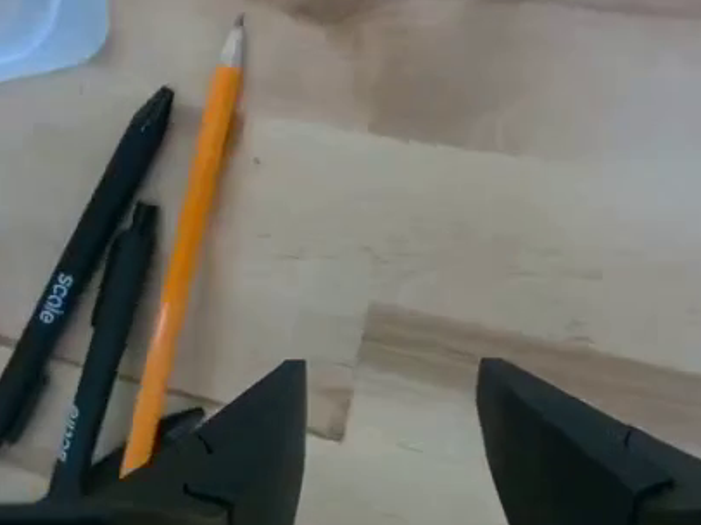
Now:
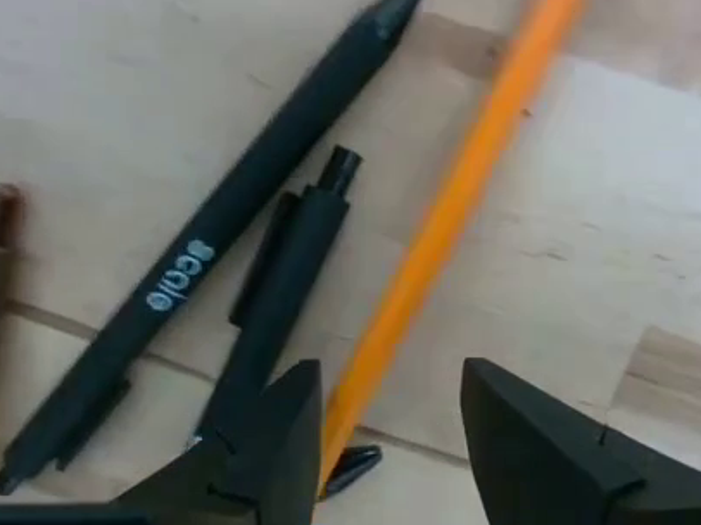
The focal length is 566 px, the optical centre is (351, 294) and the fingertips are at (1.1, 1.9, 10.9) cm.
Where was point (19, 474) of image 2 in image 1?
out of view
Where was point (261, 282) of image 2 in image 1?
[104, 296]
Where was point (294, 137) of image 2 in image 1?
[112, 200]
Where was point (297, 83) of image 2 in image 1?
[105, 169]
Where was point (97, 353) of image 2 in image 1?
[20, 357]
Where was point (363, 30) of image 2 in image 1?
[134, 129]
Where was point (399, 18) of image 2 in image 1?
[158, 115]
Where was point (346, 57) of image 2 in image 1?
[128, 146]
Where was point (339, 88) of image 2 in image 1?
[129, 165]
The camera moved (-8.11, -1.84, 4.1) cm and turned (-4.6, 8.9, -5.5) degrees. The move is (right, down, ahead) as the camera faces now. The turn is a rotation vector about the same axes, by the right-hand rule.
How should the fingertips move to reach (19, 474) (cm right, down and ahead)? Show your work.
In image 1: out of view, so can't triangulate
Depth ≈ 13.2 cm
Right of the camera = (x - centre x) × depth / focal length = (19 - 351) × 13.2 / 566 = -7.7 cm
Down from the camera = (y - centre y) × depth / focal length = (474 - 294) × 13.2 / 566 = 4.2 cm
From the fingertips = (right, down, depth) - fingertips = (-7.7, 4.2, 13.2) - (1.1, 1.9, 10.9) = (-8.8, 2.3, 2.3) cm
Would the fingertips close on that exact spot? no
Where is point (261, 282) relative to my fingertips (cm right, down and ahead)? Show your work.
In image 1: (104, 296)
Lens distortion: small
Without the rotation = (104, 296) rotated by (4.6, -8.9, 5.5) degrees = (-7, 218)
Parallax in x = -7 - 261 = -268 px
Pixels from centre = -7 - 351 = -358 px
Depth = (focal length × move right - pixels from centre × move ahead) / parallax = (566 × (-8.11) - (-358) × 4.1) / (-268) = (-4590.26 - (-1467.8)) / (-268) = -3122.46 / (-268) = 11.7 cm
Right of the camera = (x - centre x) × depth / focal length = (261 - 351) × 11.7 / 566 = -1.9 cm
Down from the camera = (y - centre y) × depth / focal length = (282 - 294) × 11.7 / 566 = -0.2 cm
From the fingertips = (right, down, depth) - fingertips = (-1.9, -0.2, 11.7) - (1.1, 1.9, 10.9) = (-3.0, -2.1, 0.8) cm
Would the fingertips close on that exact spot? maybe
